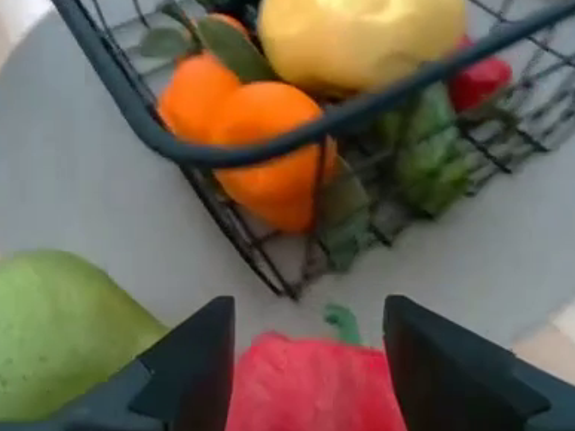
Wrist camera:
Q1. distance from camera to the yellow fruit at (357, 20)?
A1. ~170 mm

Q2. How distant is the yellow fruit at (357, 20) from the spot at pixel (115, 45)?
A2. ~207 mm

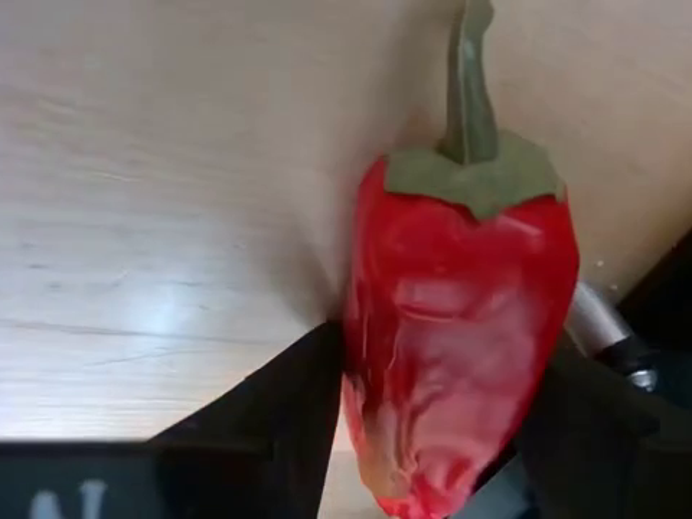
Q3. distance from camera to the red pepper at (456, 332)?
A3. ~71 mm

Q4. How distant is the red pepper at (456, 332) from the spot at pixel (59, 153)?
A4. ~61 mm

